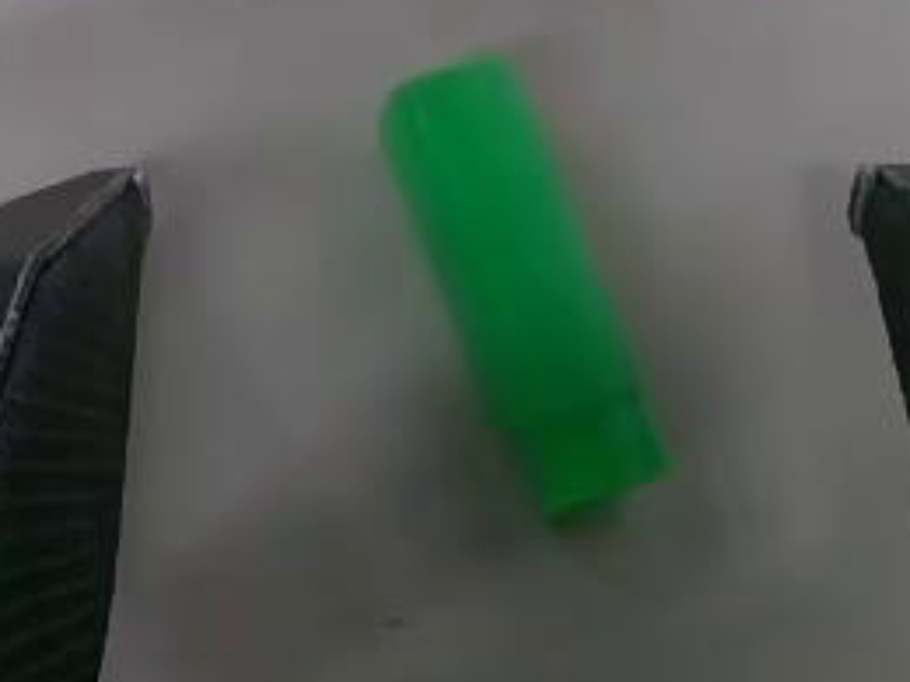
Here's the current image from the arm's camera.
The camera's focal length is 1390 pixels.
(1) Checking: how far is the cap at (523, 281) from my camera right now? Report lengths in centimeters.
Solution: 9.8 centimeters
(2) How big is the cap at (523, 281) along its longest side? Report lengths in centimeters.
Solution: 3.3 centimeters
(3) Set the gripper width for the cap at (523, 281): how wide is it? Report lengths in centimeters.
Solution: 1.1 centimeters
